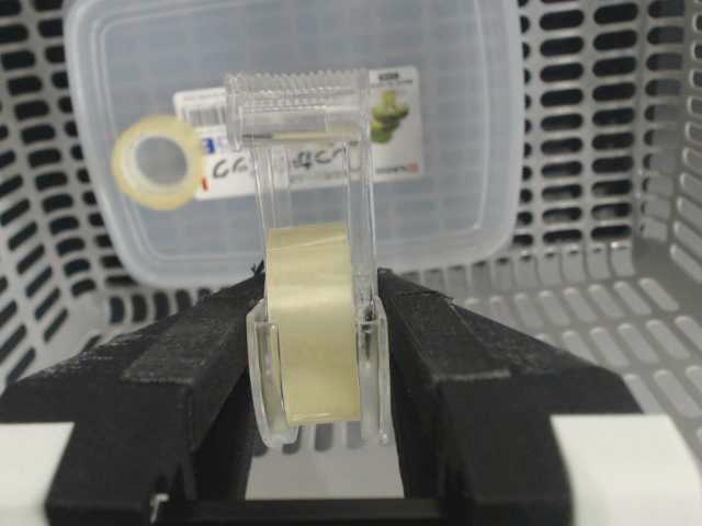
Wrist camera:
| pixel column 143, row 239 camera depth | 14.1 inches |
| Euclidean distance pixel column 434, row 47 to pixel column 168, row 294 | 7.5 inches |
| pixel column 55, row 312 camera depth | 15.6 inches |
| distance pixel column 169, row 265 to pixel column 143, row 239 | 0.8 inches |
| lens-to-pixel column 434, row 47 distance | 12.5 inches |
| true distance pixel column 55, row 312 to pixel column 177, row 35 | 6.9 inches |
| deeper of pixel column 168, row 294 and pixel column 177, row 35 | Pixel column 168, row 294 |
| pixel column 169, row 265 camera distance | 14.3 inches |
